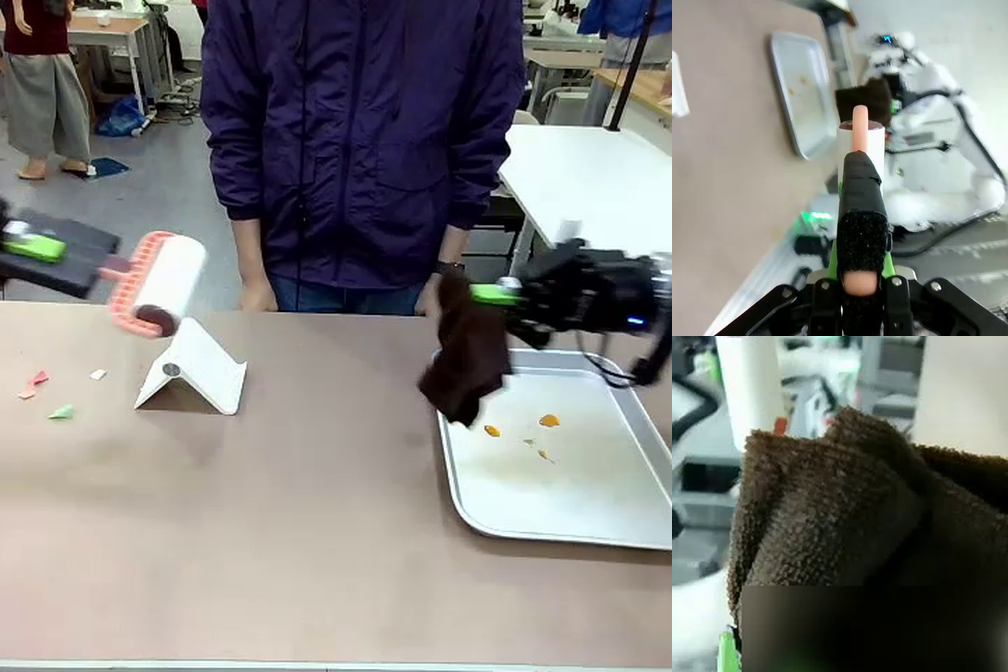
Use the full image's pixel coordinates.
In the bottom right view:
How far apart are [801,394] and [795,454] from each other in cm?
303.6

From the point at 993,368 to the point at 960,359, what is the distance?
0.112 metres

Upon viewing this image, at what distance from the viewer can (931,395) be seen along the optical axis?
0.846 metres

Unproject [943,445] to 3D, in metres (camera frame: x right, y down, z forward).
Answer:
(0.149, -0.082, 0.778)

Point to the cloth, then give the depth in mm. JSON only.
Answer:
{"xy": [924, 512], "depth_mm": 129}

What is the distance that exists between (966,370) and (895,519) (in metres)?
0.618

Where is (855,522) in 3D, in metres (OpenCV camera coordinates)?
(0.004, 0.004, 0.121)

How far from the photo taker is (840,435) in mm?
131

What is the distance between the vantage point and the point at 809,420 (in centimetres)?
312.0

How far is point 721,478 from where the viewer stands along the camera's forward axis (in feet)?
20.864

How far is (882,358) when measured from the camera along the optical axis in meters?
2.485

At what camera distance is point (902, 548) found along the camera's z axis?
13.1 centimetres

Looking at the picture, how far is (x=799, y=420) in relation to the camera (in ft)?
10.737

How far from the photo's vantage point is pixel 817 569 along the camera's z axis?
0.397 ft

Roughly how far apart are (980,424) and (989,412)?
0.095 ft
